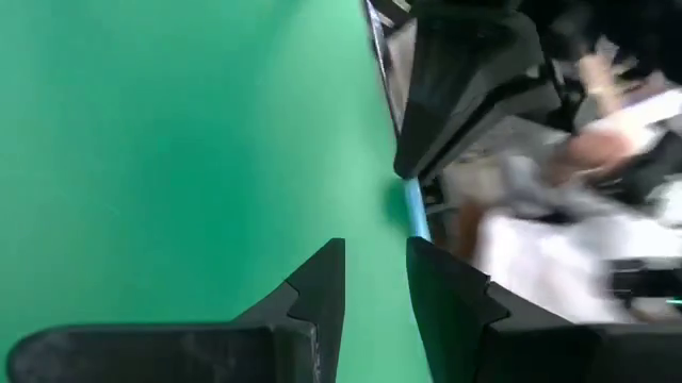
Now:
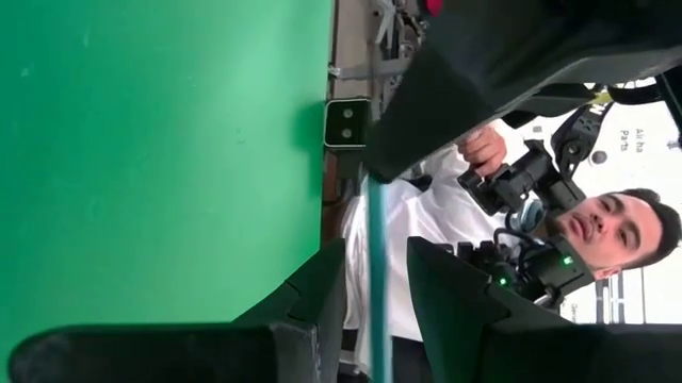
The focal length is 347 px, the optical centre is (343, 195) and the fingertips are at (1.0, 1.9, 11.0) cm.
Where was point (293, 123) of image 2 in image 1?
[380, 200]
